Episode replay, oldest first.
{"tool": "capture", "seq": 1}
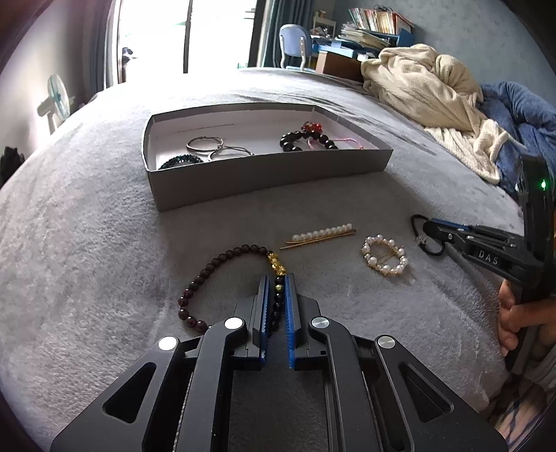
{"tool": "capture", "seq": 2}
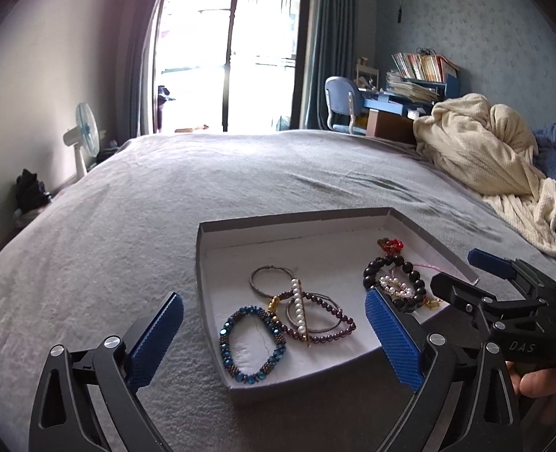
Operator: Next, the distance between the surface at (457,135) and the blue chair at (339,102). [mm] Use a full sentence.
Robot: Taking depth into account, the surface at (457,135) and the blue chair at (339,102) are 816 millimeters apart.
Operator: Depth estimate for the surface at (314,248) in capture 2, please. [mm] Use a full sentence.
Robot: The picture puts the surface at (314,248) in capture 2 at a depth of 285 millimeters.
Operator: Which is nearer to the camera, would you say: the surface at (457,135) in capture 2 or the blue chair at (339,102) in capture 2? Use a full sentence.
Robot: In the comparison between the surface at (457,135) in capture 2 and the blue chair at (339,102) in capture 2, the closer to the camera is the surface at (457,135) in capture 2.
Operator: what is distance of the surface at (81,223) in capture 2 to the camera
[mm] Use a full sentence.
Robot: The distance between the camera and the surface at (81,223) in capture 2 comes out to 265 millimeters.
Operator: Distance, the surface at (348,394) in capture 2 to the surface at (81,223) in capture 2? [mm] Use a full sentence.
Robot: A straight line from the surface at (348,394) in capture 2 to the surface at (81,223) in capture 2 would be 409 millimeters long.
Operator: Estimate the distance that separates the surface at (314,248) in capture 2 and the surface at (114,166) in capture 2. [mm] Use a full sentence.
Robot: The real-world distance between the surface at (314,248) in capture 2 and the surface at (114,166) in capture 2 is approximately 583 millimeters.
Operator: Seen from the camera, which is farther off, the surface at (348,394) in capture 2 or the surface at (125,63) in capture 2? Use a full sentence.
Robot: Comparing how far the surface at (348,394) in capture 2 and the surface at (125,63) in capture 2 are from the camera, the farther is the surface at (125,63) in capture 2.
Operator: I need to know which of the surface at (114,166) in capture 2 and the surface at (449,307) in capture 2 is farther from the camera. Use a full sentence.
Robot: Measured from the camera, the farther of the surface at (114,166) in capture 2 and the surface at (449,307) in capture 2 is the surface at (114,166) in capture 2.
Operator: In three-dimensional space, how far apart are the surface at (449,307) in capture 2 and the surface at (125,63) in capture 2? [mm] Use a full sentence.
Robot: Measured in 3D, the distance from the surface at (449,307) in capture 2 to the surface at (125,63) in capture 2 is 2740 millimeters.
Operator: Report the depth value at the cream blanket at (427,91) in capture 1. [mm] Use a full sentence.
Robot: The cream blanket at (427,91) in capture 1 appears at a camera distance of 639 millimeters.
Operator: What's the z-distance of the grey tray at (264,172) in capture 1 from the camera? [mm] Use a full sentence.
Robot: In camera coordinates, the grey tray at (264,172) in capture 1 has a depth of 176 millimeters.
